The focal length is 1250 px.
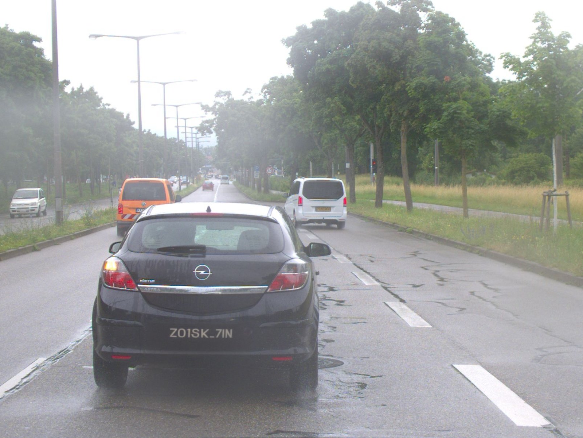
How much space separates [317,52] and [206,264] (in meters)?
59.0

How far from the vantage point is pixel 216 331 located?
27.1 ft

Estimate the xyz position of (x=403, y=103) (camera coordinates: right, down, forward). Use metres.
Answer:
(4.81, -4.94, 53.81)

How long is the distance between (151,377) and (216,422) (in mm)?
560

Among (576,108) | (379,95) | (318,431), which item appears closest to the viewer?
(318,431)

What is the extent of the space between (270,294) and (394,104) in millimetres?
54017

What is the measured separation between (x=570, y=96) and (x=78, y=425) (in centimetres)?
2279

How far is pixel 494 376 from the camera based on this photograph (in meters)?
10.5

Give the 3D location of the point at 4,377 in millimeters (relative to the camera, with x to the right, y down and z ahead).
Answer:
(-2324, 1273, 10092)

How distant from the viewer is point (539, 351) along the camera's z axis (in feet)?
39.7

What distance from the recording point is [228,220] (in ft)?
28.8

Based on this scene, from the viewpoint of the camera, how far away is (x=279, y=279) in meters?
8.40

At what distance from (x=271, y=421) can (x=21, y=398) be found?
199 centimetres

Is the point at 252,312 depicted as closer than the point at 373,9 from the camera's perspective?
Yes

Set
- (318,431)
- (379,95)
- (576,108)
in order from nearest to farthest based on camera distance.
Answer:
1. (318,431)
2. (576,108)
3. (379,95)

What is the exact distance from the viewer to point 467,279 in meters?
21.3

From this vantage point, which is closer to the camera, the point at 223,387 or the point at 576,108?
the point at 223,387

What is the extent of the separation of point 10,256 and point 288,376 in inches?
714

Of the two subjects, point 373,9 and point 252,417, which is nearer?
point 252,417

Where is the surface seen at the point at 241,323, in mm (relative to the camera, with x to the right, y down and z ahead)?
(-338, 696, 8336)

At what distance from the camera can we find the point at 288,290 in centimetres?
849

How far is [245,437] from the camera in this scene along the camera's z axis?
7.91m

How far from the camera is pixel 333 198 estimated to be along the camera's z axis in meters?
45.1
